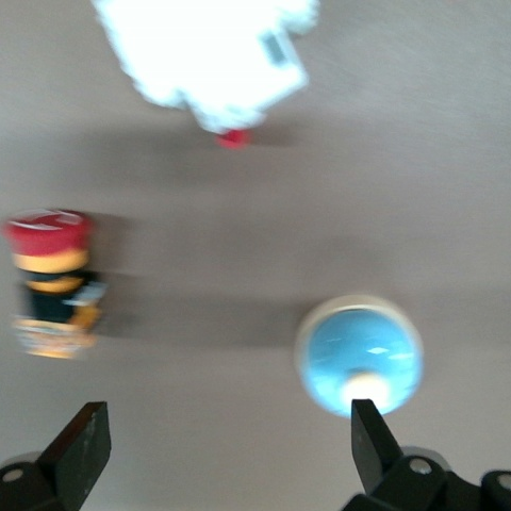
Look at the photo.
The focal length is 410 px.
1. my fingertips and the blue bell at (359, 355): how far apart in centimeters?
The blue bell at (359, 355) is 7.2cm away.
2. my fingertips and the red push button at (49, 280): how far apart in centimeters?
The red push button at (49, 280) is 11.9cm away.
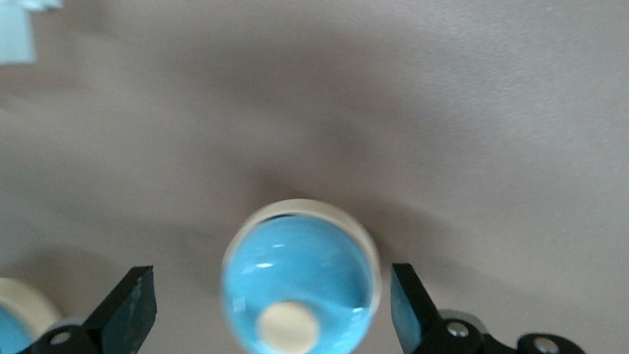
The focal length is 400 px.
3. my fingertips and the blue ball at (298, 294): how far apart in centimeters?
The blue ball at (298, 294) is 2.8cm away.
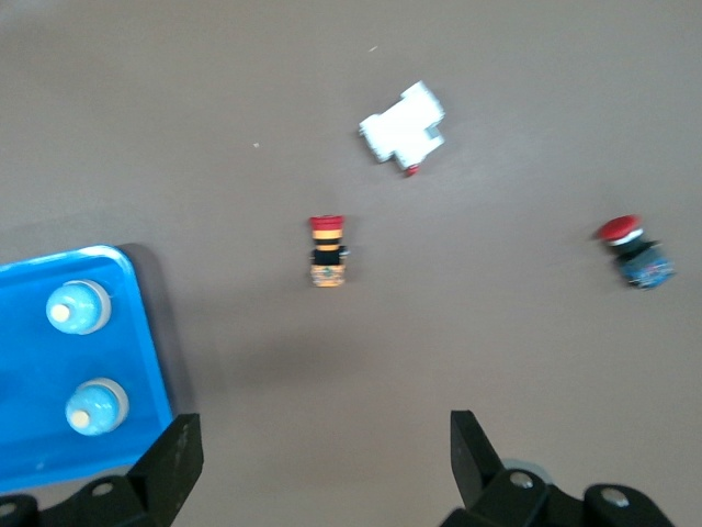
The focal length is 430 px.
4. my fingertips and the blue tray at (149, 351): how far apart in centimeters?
The blue tray at (149, 351) is 38.6cm away.
